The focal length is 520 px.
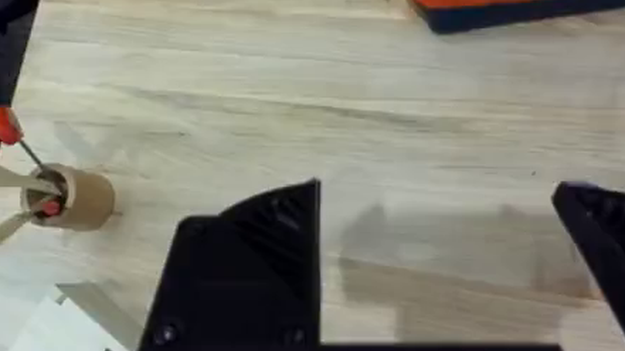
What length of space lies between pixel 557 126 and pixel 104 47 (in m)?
0.474

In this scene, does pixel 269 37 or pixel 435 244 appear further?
pixel 269 37

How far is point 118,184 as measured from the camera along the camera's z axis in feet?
1.749

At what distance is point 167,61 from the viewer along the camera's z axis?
0.551 metres

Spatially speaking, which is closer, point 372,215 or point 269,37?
point 372,215

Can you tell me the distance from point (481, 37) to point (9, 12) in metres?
1.005

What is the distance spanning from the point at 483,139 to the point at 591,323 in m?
0.170

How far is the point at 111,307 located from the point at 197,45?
0.276 metres

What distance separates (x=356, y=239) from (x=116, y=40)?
348 millimetres

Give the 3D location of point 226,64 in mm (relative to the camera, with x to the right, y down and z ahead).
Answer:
(-89, -115, 534)

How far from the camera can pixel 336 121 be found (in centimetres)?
49.0

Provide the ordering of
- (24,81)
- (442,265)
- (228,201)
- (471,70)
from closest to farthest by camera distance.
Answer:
(442,265)
(471,70)
(228,201)
(24,81)

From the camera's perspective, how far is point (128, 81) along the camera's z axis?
0.558 meters

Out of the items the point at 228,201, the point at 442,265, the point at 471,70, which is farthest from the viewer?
the point at 228,201

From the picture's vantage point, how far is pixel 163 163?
0.525 meters

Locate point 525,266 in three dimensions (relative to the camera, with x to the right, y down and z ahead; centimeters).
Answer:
(17.5, 7.5, 42.3)

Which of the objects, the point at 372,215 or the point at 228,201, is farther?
the point at 228,201

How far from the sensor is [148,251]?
51.0cm

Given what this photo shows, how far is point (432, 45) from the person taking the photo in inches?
19.03

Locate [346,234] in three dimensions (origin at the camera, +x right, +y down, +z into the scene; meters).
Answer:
(0.031, 0.053, 0.464)

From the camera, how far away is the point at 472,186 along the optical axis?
0.446 metres

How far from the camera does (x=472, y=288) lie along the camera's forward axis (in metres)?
0.430

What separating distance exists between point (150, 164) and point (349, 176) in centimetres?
20.6
